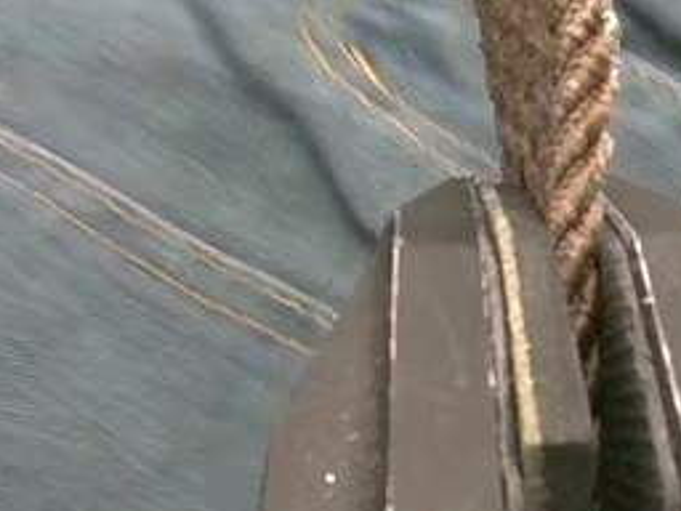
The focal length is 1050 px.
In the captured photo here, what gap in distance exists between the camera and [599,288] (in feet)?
0.24

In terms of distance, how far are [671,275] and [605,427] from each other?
0.036 feet

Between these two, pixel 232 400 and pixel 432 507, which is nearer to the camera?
pixel 432 507

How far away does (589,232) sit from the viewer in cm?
7.5

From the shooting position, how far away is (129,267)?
18.1cm

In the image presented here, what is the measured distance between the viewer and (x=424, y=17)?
8.37 inches

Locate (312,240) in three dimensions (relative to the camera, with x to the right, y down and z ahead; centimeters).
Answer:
(-0.5, -0.3, 18.2)

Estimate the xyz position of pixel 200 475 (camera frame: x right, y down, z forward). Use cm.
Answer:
(-2.0, 3.2, 15.8)

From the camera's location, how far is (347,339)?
70mm

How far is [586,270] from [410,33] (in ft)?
0.47

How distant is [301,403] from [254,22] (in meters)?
0.16

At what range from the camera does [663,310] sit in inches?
2.63

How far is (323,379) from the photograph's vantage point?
0.07m

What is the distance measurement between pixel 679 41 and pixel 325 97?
0.07 m

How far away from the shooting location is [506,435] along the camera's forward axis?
0.06 m

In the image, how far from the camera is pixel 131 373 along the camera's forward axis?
0.17 metres

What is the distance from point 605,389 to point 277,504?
2.3 cm

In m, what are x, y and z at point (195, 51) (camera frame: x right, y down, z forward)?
(-0.029, -0.041, 0.211)

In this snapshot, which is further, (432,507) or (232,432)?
(232,432)
